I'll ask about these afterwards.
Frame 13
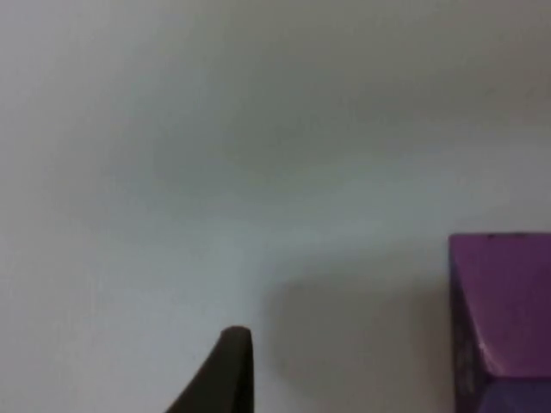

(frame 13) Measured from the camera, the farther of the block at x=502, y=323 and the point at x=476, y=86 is the point at x=476, y=86.
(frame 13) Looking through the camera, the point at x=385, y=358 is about 13.2 centimetres away.
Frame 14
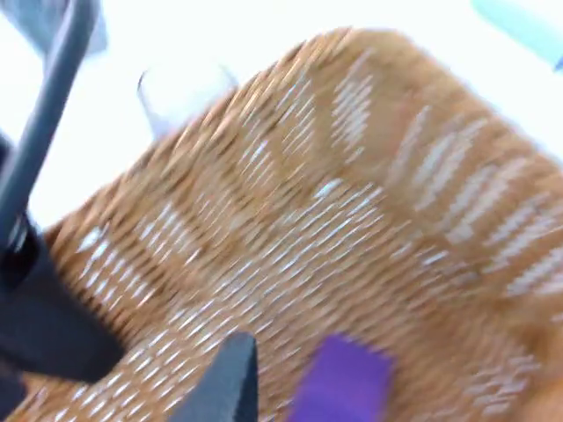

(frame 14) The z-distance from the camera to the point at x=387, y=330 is 37.3 centimetres.
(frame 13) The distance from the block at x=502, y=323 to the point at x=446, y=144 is 4.7 centimetres.
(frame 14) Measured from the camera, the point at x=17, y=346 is 18.5 centimetres away.
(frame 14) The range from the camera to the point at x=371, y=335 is 37.1 centimetres.
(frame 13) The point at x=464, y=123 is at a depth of 13.3 centimetres.
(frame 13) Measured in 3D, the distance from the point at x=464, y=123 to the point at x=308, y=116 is 3.9 centimetres.
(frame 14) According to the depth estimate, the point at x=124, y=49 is 47.8 centimetres from the camera.
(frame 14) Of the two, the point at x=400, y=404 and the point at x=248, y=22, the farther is the point at x=248, y=22.
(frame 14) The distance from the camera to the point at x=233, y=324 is 36.7 centimetres.
